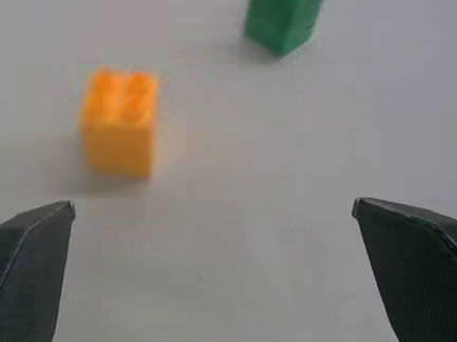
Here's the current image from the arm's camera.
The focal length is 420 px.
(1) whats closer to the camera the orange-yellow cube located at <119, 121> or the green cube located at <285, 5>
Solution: The orange-yellow cube
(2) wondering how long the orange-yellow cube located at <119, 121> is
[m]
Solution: Approx. 0.045 m
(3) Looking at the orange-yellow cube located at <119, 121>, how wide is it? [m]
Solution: Approx. 0.029 m
